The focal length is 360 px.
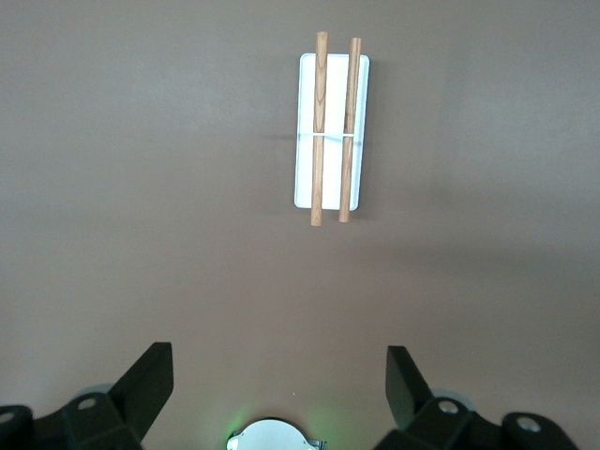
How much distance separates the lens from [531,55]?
539 millimetres

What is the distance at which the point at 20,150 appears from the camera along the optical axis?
629mm

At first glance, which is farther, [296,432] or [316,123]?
[296,432]

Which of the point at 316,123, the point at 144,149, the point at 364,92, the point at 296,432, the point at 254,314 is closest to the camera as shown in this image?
the point at 316,123

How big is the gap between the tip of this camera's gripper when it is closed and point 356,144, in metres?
0.476

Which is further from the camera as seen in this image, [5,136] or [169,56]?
[5,136]

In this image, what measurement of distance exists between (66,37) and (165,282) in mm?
437

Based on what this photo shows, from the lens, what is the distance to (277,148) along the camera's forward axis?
0.600m

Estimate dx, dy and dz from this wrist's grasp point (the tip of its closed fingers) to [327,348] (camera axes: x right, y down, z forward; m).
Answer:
(0.056, 0.161, 0.514)

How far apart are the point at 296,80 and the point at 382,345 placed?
486 millimetres

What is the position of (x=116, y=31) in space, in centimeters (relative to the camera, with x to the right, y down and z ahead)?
(-29.7, -31.5, 57.3)

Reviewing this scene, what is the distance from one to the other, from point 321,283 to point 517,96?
43.5cm

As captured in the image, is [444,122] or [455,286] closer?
[444,122]

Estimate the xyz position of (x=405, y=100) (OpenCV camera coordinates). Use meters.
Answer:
(0.161, -0.201, 0.567)

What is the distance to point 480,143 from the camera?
57.4cm

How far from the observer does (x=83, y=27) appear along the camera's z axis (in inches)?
22.65

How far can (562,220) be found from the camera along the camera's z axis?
1.944ft

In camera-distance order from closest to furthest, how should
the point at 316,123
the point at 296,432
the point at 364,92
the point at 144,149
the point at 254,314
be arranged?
the point at 316,123, the point at 364,92, the point at 144,149, the point at 254,314, the point at 296,432

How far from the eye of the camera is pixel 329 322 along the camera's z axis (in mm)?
666

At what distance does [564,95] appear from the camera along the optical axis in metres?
0.548

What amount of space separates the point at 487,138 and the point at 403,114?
139mm

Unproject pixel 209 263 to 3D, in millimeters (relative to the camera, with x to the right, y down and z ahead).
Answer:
(-169, 63, 656)

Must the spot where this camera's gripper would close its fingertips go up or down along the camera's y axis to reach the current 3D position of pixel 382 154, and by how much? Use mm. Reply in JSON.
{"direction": "up", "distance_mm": 184}

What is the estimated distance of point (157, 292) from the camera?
67.6cm

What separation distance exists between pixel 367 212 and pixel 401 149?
0.115 metres

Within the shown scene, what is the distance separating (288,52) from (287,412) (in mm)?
658

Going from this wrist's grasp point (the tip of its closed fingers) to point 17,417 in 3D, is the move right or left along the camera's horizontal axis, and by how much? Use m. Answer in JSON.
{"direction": "left", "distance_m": 0.069}
